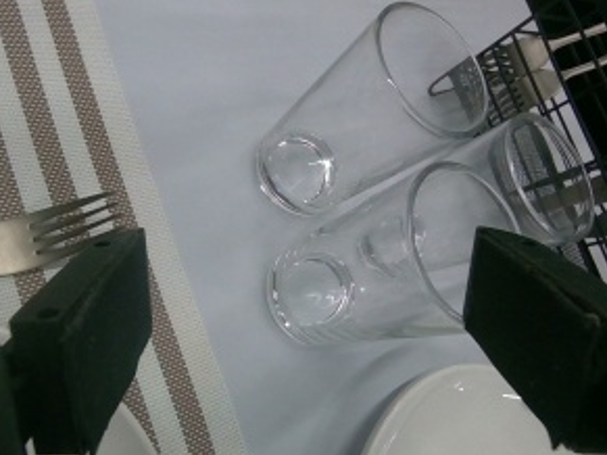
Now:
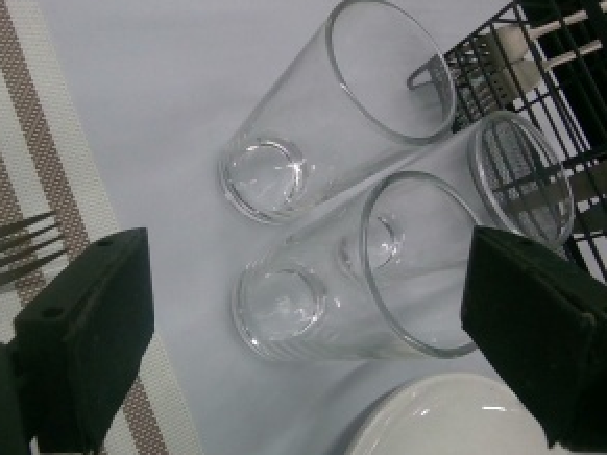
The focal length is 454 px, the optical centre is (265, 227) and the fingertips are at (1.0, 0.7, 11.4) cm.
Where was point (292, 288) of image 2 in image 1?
[321, 277]
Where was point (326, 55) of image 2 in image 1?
[375, 51]
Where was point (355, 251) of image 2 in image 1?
[382, 244]
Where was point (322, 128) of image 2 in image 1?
[354, 126]
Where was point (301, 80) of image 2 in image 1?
[341, 78]
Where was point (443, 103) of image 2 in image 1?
[467, 107]
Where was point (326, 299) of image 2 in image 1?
[353, 289]
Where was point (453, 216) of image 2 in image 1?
[483, 209]
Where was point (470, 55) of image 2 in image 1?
[491, 63]
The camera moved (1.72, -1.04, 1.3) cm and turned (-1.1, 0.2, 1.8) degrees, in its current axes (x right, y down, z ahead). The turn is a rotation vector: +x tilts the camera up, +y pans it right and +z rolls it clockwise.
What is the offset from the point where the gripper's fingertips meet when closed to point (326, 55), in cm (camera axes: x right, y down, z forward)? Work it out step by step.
In image 1: (375, 51)
Lens distortion: small
With the camera's turn undone = (375, 51) rotated by (1.1, -0.2, -1.8) degrees = (368, 38)
Disparity in x = 368 - 326 = 42 px
Pixels from centre = 368 - 265 = 103 px
Depth = (focal length · move right - pixels from centre · move ahead) / disparity = (454 · 1.72 - 103 · 1.3) / 42 = (780.88 - 133.9) / 42 = 646.98 / 42 = 15.4 cm
Right of the camera = (x - centre x) · depth / focal length = (326 - 265) · 15.4 / 454 = 2.1 cm
Down from the camera = (y - centre y) · depth / focal length = (55 - 227) · 15.4 / 454 = -5.8 cm
Offset = (right, down, depth) - fingertips = (2.1, -5.8, 15.4) - (1.0, 0.7, 11.4) = (1.1, -6.5, 4.0) cm
Between the fingers? no
